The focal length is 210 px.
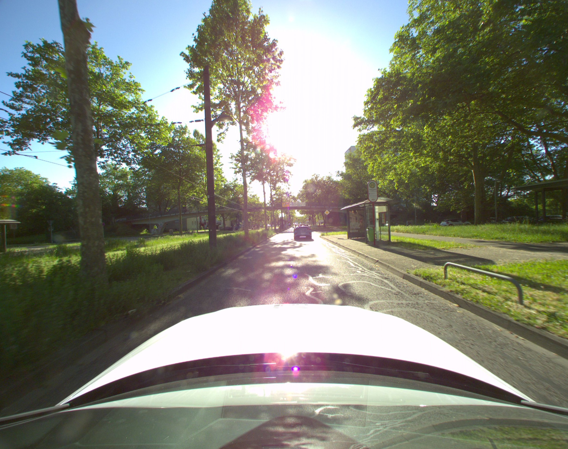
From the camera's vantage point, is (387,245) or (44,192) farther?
(44,192)

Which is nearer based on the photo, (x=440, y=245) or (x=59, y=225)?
(x=440, y=245)

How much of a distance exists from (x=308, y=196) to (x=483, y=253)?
5559cm

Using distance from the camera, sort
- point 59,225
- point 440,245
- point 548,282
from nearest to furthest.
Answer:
point 548,282, point 440,245, point 59,225

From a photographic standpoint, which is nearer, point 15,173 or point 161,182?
point 161,182

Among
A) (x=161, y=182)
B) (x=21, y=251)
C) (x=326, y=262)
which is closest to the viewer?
(x=326, y=262)

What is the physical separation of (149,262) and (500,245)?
1321 cm

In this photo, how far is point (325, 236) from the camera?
20825 mm

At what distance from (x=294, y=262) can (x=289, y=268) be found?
1225mm

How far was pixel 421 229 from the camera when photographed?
1762cm

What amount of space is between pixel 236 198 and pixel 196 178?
3358 cm

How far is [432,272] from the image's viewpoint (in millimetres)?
5167

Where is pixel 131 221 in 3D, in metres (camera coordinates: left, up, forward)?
(37.34, 0.48, 50.66)

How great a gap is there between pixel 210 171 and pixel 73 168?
567cm

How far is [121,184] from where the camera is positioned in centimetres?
5202

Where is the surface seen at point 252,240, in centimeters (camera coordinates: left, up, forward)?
(263, -124, 1581)

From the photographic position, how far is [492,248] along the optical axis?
28.1 feet

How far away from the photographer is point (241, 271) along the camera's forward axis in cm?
683

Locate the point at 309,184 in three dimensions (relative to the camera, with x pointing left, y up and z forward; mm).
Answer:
(-6492, 11250, 63200)

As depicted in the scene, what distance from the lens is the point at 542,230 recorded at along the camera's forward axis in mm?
11548

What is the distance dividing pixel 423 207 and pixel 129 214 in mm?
71898

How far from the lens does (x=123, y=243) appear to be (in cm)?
1664

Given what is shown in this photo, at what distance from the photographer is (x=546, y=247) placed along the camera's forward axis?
313 inches
